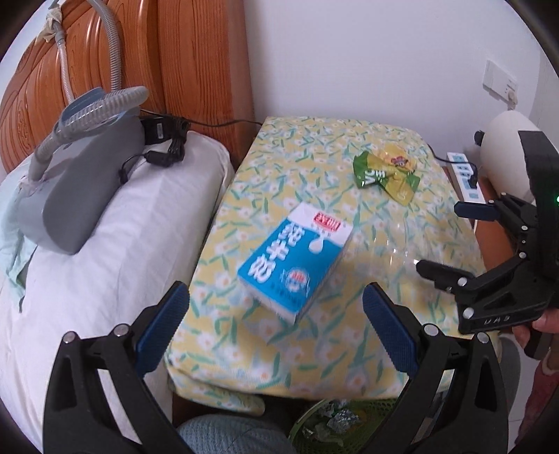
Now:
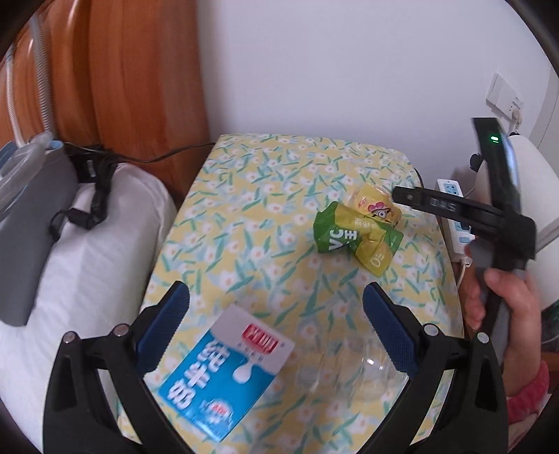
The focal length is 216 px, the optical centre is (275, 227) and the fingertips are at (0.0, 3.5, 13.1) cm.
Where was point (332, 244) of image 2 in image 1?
[367, 179]
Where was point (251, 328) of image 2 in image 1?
[320, 215]
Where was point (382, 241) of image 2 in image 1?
[405, 181]
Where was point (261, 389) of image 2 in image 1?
[331, 259]
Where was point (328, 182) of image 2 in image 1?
[359, 147]
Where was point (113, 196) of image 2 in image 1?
[187, 146]
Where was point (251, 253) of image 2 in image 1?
[306, 187]
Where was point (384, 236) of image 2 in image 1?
[405, 178]
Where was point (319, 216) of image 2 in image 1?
[356, 159]
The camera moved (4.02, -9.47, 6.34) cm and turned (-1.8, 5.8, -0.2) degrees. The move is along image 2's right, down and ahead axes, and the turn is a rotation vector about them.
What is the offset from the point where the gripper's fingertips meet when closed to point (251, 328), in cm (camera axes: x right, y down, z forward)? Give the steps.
In image 1: (320, 215)
Lens distortion: too large to triangulate
Depth ≈ 14.9 cm
Right of the camera ≈ -1.8 cm
Down from the camera ≈ 7.6 cm
Offset = (right, down, depth) − fingertips = (-1.8, 7.6, 14.9) − (0.0, 3.5, 13.1) = (-1.8, 4.1, 1.8) cm
If I closed now, would that point be between the fingertips? no
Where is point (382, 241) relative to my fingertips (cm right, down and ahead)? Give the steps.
In image 1: (405, 181)
Lens distortion: too large to triangulate
Depth ≈ 23.1 cm
Right of the camera ≈ 12.5 cm
Down from the camera ≈ 1.6 cm
Offset = (right, down, depth) − fingertips = (12.5, 1.6, 23.1) − (0.0, 3.5, 13.1) = (12.5, -1.9, 10.0) cm
If I closed now, would that point be between the fingertips? no
